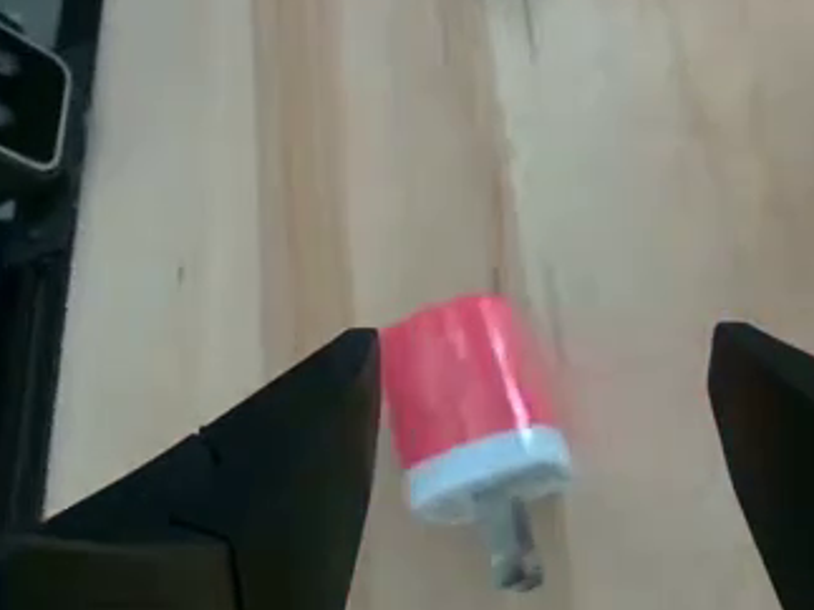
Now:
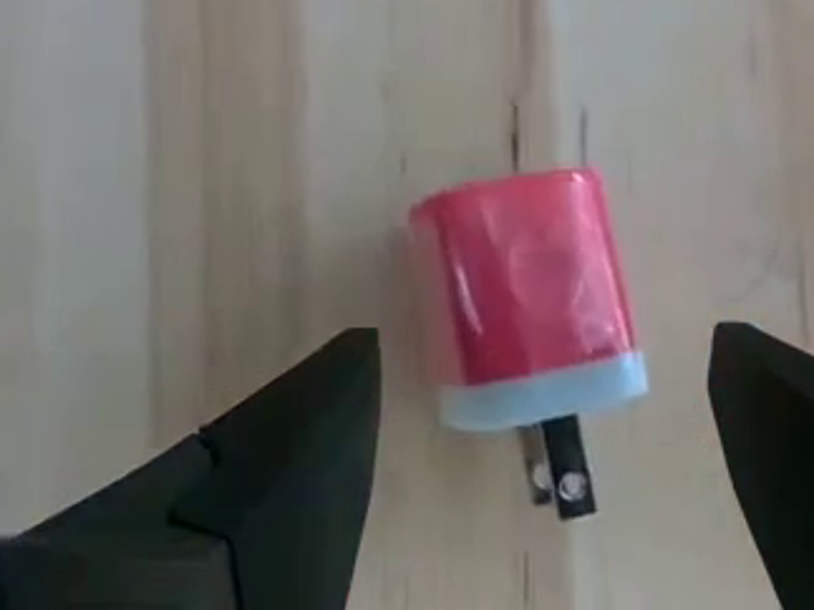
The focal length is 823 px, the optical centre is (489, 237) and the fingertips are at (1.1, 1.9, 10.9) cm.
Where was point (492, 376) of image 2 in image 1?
[429, 451]
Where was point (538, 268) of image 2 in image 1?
[466, 359]
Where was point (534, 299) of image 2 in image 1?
[456, 385]
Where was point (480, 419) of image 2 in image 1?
[428, 492]
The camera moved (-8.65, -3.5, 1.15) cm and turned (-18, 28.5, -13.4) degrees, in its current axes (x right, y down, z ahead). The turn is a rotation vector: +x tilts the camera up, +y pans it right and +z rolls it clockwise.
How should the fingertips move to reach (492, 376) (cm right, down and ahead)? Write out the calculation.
Same point in image 1: (429, 451)
Lens distortion: small
With the camera's turn undone = (429, 451) rotated by (18, -28.5, 13.4) degrees = (-56, 122)
Disparity in x = -56 - 492 = -548 px
Pixels from centre = -56 - 489 = -545 px
Depth = (focal length * move right - pixels from centre * move ahead) / disparity = (823 * (-8.65) - (-545) * 1.15) / (-548) = (-7118.95 - (-626.75)) / (-548) = -6492.2 / (-548) = 11.8 cm
Right of the camera = (x - centre x) * depth / focal length = (492 - 489) * 11.8 / 823 = 0.0 cm
Down from the camera = (y - centre y) * depth / focal length = (376 - 237) * 11.8 / 823 = 2.0 cm
From the fingertips = (right, down, depth) - fingertips = (0.0, 2.0, 11.8) - (1.1, 1.9, 10.9) = (-1.1, 0.1, 0.9) cm
Between the fingers? maybe
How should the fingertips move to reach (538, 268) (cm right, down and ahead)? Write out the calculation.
Same point in image 1: (466, 359)
Lens distortion: small
With the camera's turn undone = (466, 359) rotated by (18, -28.5, 13.4) degrees = (10, 28)
Disparity in x = 10 - 538 = -528 px
Pixels from centre = 10 - 489 = -479 px
Depth = (focal length * move right - pixels from centre * move ahead) / disparity = (823 * (-8.65) - (-479) * 1.15) / (-528) = (-7118.95 - (-550.85)) / (-528) = -6568.1 / (-528) = 12.4 cm
Right of the camera = (x - centre x) * depth / focal length = (538 - 489) * 12.4 / 823 = 0.7 cm
Down from the camera = (y - centre y) * depth / focal length = (268 - 237) * 12.4 / 823 = 0.5 cm
From the fingertips = (right, down, depth) - fingertips = (0.7, 0.5, 12.4) - (1.1, 1.9, 10.9) = (-0.4, -1.4, 1.5) cm
Between the fingers? no
